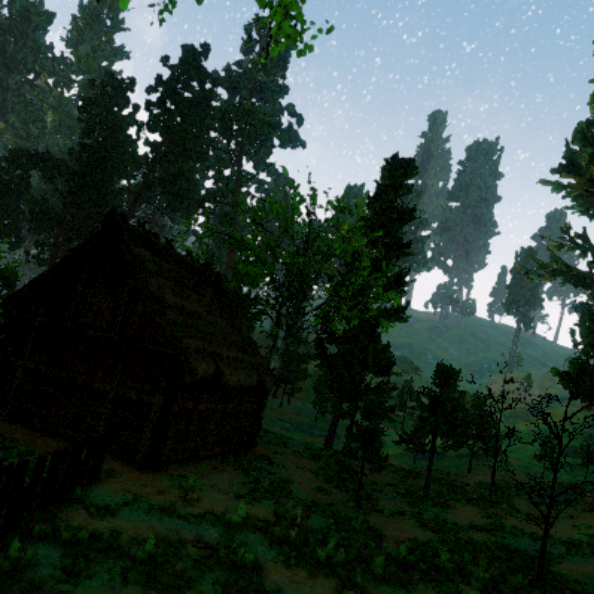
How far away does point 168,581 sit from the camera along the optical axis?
803 centimetres

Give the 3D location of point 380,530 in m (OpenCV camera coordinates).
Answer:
(2.49, 6.97, 14.03)

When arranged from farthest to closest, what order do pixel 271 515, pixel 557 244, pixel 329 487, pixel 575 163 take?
pixel 557 244 > pixel 575 163 > pixel 329 487 > pixel 271 515

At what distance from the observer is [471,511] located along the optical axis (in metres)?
19.1

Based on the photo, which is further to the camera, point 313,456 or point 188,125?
point 188,125

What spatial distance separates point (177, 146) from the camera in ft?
214

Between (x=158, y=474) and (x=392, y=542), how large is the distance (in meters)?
7.22

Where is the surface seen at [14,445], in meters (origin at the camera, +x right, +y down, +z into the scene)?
(-8.11, 4.28, 13.76)

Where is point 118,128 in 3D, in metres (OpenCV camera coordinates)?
(-24.73, -23.29, 67.01)

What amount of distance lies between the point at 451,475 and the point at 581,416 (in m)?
36.8

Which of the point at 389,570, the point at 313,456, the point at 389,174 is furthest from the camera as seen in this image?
the point at 389,174

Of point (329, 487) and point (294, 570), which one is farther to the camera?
point (329, 487)

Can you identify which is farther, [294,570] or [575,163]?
[575,163]

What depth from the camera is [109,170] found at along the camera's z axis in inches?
2593

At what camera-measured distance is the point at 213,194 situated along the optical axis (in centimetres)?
6374

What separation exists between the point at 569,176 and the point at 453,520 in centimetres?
5824

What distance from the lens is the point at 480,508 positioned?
1991cm

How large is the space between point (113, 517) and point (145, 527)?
0.77 meters

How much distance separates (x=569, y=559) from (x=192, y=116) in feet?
209

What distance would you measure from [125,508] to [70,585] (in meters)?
3.85

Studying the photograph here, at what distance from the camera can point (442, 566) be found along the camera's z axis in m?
10.9

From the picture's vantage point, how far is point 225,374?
55.8ft

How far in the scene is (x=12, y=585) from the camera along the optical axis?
696cm
